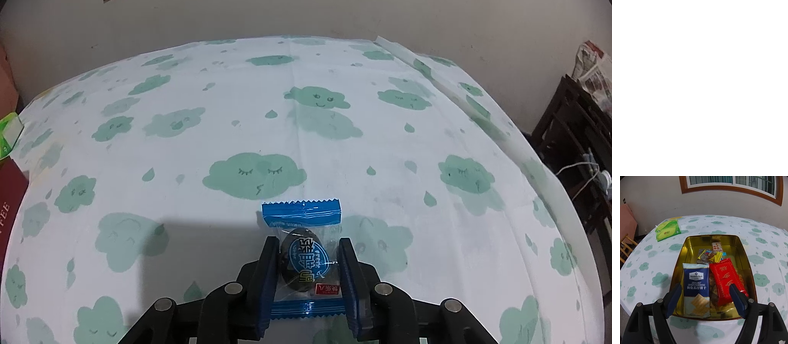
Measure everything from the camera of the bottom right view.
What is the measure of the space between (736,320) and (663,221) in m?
0.783

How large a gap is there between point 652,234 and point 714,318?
57.0 cm

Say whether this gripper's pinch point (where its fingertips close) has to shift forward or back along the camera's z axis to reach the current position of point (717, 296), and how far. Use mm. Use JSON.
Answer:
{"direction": "forward", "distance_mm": 25}

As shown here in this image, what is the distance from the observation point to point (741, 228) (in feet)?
1.200

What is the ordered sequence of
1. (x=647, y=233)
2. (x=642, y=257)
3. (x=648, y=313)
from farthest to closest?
(x=647, y=233)
(x=642, y=257)
(x=648, y=313)

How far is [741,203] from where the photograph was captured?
821 mm

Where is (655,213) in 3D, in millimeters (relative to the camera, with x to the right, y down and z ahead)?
(-979, -962, 1194)

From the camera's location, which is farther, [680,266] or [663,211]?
[663,211]

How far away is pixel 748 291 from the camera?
0.507ft

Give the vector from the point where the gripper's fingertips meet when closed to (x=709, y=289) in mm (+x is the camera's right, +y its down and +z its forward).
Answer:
(8, 17, 21)

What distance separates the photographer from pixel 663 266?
0.250 m

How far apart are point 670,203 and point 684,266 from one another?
141.7cm

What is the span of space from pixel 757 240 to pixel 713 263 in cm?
26.6

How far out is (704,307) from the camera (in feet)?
0.454

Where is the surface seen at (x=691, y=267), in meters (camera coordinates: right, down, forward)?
(-0.026, 0.016, 0.166)

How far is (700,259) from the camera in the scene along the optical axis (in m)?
0.211

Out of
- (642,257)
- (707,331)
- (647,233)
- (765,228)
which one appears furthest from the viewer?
(647,233)

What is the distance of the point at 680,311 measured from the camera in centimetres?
15.5

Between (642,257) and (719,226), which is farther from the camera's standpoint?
(719,226)

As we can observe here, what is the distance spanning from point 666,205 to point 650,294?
1.472 meters

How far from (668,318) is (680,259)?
0.160 meters

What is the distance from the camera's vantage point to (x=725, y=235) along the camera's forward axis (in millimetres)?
247

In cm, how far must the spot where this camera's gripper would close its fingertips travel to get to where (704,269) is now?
3.9

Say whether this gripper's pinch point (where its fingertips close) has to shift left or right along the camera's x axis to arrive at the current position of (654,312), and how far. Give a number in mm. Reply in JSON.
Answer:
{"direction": "left", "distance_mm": 49}

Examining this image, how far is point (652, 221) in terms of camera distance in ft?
4.477

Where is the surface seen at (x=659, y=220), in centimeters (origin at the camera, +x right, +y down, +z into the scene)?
(-92.9, -82.7, 132.6)
